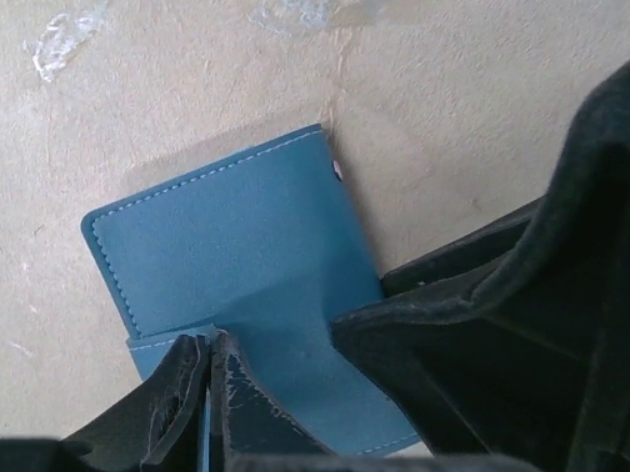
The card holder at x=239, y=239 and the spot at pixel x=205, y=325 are 29 millimeters apart.
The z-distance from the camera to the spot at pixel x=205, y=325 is 163 millimeters.
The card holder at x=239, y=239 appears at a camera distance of 162 millimeters.
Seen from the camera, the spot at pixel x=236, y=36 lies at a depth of 169 millimeters.
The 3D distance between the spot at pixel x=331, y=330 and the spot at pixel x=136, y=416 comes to 82 millimeters.
